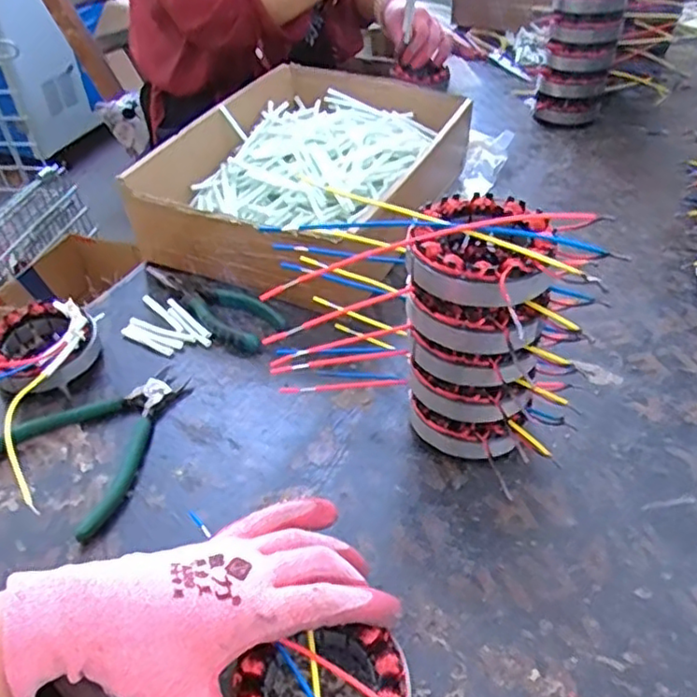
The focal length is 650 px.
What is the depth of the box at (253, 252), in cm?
68.8
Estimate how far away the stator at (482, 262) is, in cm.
38.0
